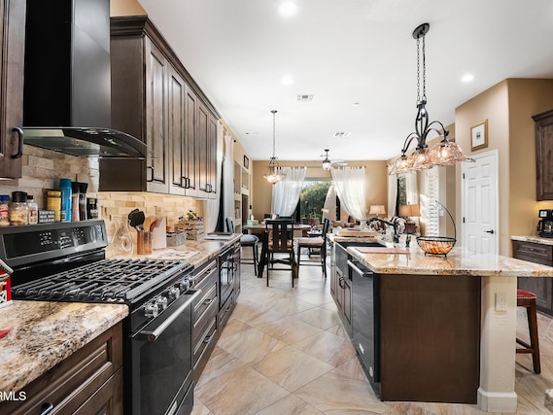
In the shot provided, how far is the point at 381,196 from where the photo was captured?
9.46 m

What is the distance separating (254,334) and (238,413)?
1.04 m

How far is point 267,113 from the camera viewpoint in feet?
16.2

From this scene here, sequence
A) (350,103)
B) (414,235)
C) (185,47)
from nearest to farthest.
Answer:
(185,47) → (414,235) → (350,103)

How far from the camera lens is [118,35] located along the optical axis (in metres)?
1.81

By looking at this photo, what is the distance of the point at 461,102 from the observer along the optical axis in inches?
182

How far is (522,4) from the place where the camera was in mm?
2411

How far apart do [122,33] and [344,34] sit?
1.98 m

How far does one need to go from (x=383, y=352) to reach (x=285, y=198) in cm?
773

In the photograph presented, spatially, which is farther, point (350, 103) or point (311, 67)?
point (350, 103)

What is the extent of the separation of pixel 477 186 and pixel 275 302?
3488 mm

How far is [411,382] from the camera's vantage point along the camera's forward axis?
1817 mm

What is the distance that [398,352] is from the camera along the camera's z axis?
180 cm

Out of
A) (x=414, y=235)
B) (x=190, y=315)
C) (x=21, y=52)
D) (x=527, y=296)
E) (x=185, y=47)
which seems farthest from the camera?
(x=414, y=235)

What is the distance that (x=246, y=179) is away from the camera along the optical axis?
8317 millimetres

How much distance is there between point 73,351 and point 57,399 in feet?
0.40

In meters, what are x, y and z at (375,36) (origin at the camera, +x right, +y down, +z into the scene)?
(0.97, -1.68, 2.77)

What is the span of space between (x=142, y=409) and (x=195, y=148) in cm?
224

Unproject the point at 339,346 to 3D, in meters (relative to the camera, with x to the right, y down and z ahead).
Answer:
(0.58, 1.28, 2.58)

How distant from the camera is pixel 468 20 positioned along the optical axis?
258cm

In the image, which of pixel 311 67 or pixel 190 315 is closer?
pixel 190 315

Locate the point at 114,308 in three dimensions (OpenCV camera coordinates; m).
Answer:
(-0.60, 0.37, 1.00)

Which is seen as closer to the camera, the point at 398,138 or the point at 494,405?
the point at 494,405
